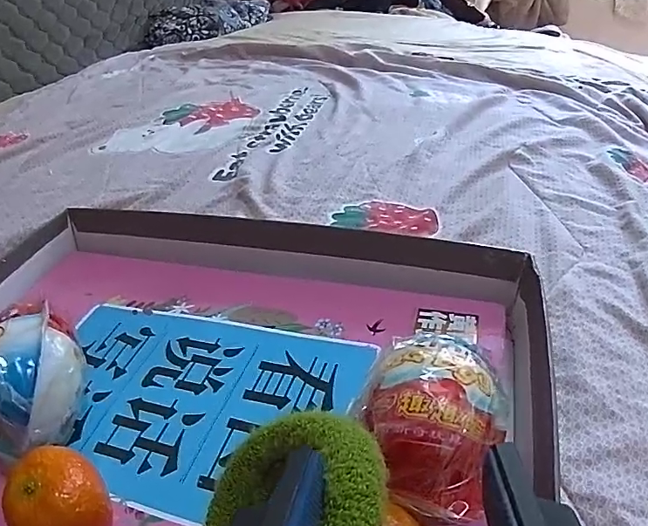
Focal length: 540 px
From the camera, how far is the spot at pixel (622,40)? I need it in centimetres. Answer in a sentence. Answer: The spot at pixel (622,40) appears at a camera distance of 221.3 centimetres.
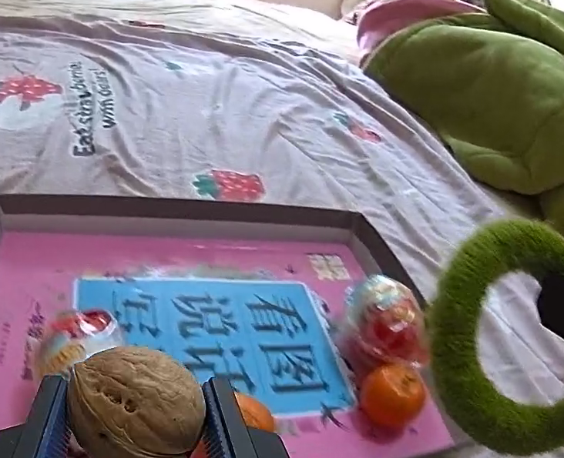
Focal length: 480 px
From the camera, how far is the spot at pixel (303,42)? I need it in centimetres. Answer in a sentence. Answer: The spot at pixel (303,42) appears at a camera distance of 112.6 centimetres.
